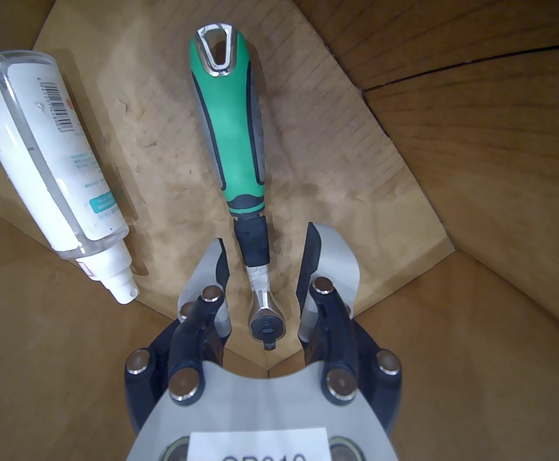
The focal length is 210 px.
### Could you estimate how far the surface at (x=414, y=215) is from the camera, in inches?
6.3 in

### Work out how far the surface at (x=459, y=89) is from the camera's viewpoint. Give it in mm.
68 mm

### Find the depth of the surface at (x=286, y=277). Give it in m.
0.184 m

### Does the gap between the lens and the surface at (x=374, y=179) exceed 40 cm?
No

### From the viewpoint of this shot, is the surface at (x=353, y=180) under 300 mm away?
Yes

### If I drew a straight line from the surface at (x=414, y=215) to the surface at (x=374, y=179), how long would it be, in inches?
1.9 in

